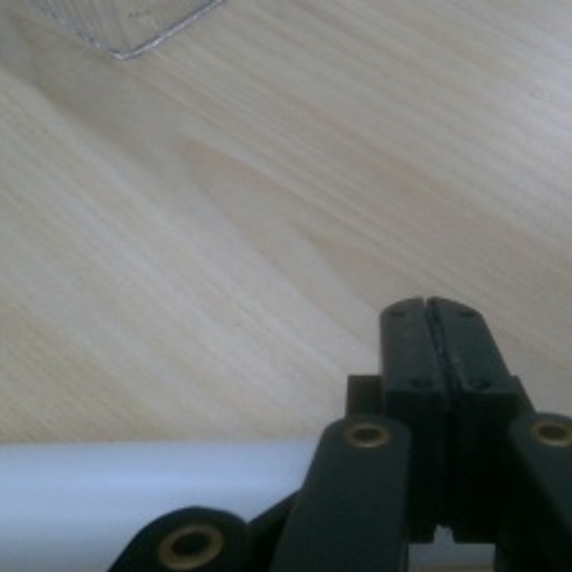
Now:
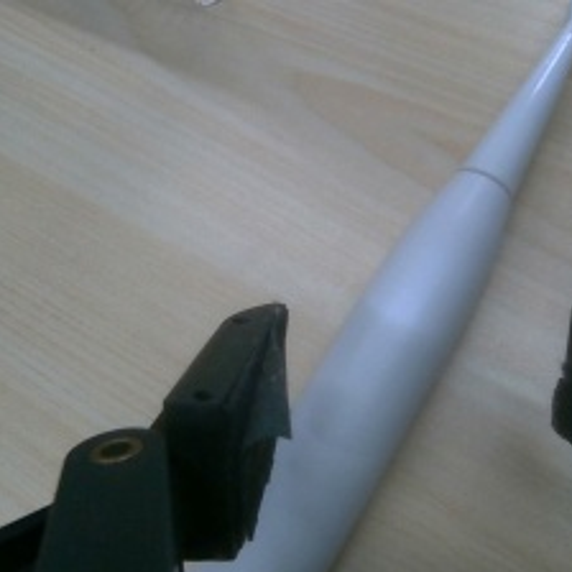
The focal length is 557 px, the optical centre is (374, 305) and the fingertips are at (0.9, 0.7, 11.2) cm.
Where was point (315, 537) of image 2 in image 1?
out of view
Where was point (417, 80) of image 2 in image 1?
[306, 173]
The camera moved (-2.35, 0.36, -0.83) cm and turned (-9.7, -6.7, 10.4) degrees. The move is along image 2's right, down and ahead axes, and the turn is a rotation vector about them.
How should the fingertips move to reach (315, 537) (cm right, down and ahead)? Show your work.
Same point in image 1: out of view, so can't triangulate
Depth ≈ 12.2 cm
Right of the camera = (x - centre x) × depth / focal length = (315 - 374) × 12.2 / 557 = -1.3 cm
Down from the camera = (y - centre y) × depth / focal length = (537 - 305) × 12.2 / 557 = 5.1 cm
From the fingertips = (right, down, depth) - fingertips = (-1.3, 5.1, 12.2) - (0.9, 0.7, 11.2) = (-2.2, 4.4, 1.0) cm
Between the fingers? no
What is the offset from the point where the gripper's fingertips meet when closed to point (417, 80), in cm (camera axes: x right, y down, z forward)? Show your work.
Same point in image 1: (306, 173)
Lens distortion: small
With the camera's turn undone = (306, 173) rotated by (9.7, 6.7, -10.4) degrees = (337, 80)
Disparity in x = 337 - 417 = -80 px
Pixels from centre = 337 - 374 = -37 px
Depth = (focal length × move right - pixels from centre × move ahead) / disparity = (557 × (-2.35) - (-37) × (-0.83)) / (-80) = (-1308.95 - 30.71) / (-80) = -1339.66 / (-80) = 16.7 cm
Right of the camera = (x - centre x) × depth / focal length = (417 - 374) × 16.7 / 557 = 1.3 cm
Down from the camera = (y - centre y) × depth / focal length = (80 - 305) × 16.7 / 557 = -6.7 cm
From the fingertips = (right, down, depth) - fingertips = (1.3, -6.7, 16.7) - (0.9, 0.7, 11.2) = (0.4, -7.4, 5.5) cm
Between the fingers? no
